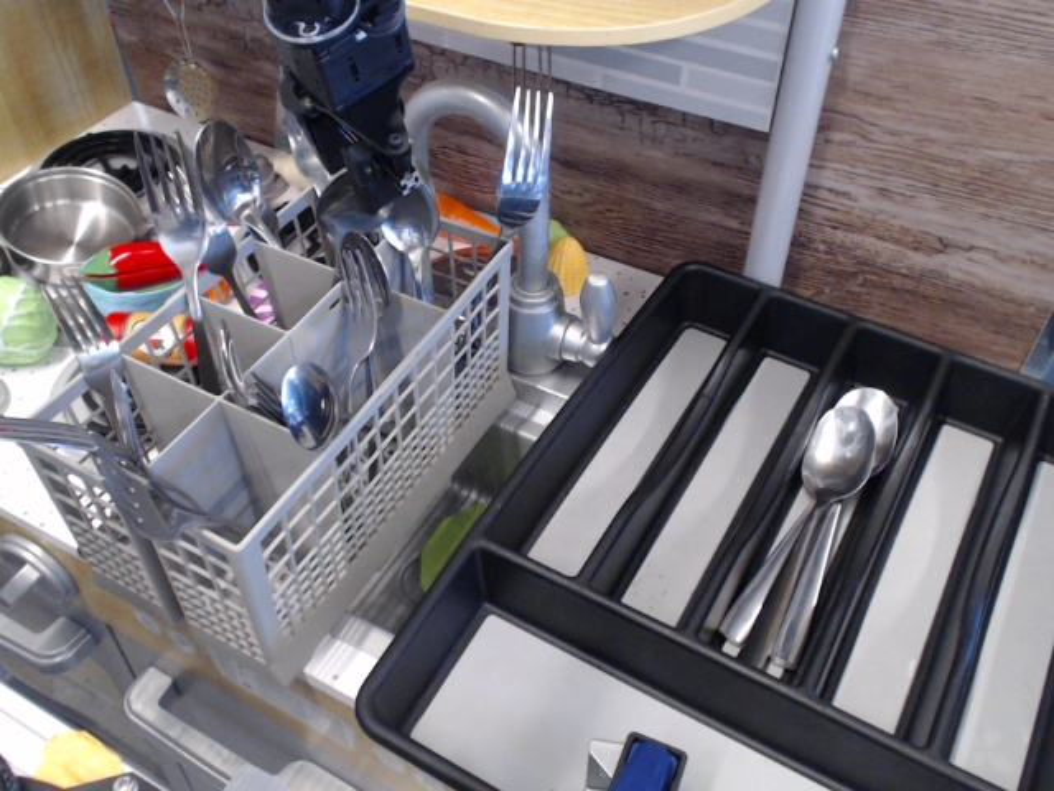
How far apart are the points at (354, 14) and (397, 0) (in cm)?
2.3
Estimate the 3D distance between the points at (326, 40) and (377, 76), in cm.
4.4
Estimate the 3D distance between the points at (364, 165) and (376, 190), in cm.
3.4
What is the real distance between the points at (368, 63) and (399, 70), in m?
0.02
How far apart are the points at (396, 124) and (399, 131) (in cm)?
0.4
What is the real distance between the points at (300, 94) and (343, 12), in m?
0.08
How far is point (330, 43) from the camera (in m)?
0.42
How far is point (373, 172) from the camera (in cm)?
46.9
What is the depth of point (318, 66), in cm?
43.0
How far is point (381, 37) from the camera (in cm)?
43.9
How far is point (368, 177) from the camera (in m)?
0.47
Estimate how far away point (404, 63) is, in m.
0.46
